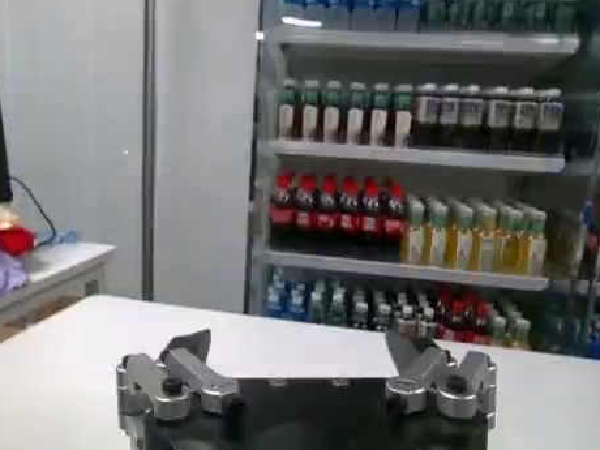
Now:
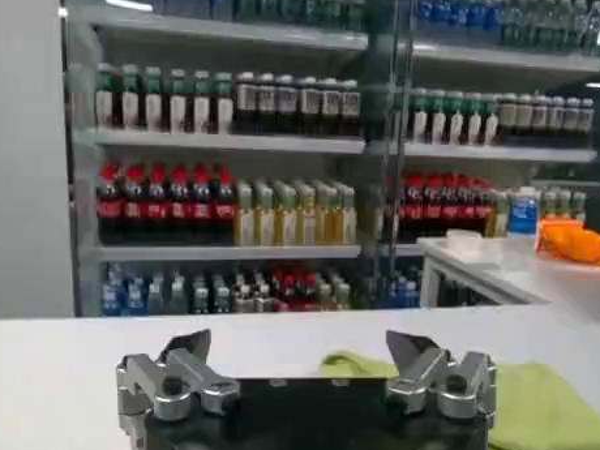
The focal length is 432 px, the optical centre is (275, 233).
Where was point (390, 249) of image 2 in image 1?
[590, 287]
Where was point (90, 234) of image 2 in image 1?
[261, 237]
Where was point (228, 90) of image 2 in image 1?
[408, 102]
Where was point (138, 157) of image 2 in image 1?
[313, 167]
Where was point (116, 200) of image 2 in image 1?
[288, 207]
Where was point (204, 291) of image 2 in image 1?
[364, 306]
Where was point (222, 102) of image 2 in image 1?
[400, 114]
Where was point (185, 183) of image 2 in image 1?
[356, 195]
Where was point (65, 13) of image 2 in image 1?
[262, 37]
